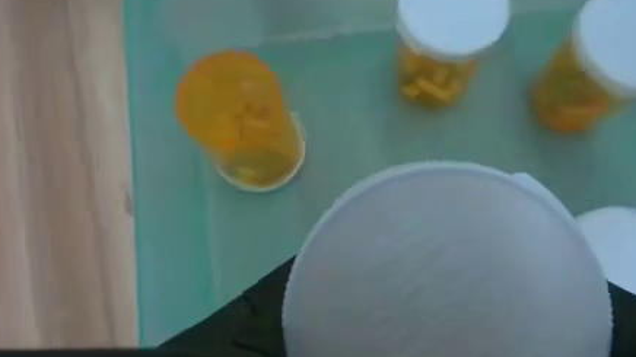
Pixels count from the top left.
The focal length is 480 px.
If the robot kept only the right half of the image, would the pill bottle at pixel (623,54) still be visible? yes
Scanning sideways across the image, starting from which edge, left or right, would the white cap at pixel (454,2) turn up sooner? right
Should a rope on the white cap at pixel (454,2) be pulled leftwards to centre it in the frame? yes
